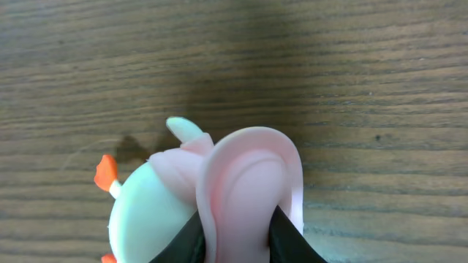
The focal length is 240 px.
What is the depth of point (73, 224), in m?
0.139
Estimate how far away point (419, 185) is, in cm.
11.9
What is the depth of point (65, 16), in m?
0.145
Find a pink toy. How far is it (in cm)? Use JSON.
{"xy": [232, 178], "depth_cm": 8.7}
